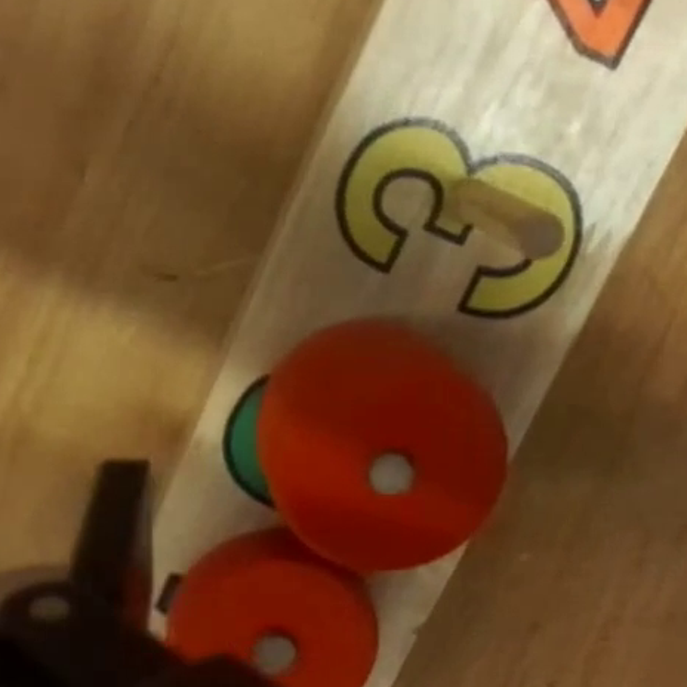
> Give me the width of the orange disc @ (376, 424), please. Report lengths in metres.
Close to 0.040 m.
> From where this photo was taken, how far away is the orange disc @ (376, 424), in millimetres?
Depth: 163 mm.
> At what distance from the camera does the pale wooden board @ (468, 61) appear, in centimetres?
Approximately 16.8 cm.
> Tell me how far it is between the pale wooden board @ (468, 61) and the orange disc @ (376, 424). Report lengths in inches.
Roughly 2.3 in.
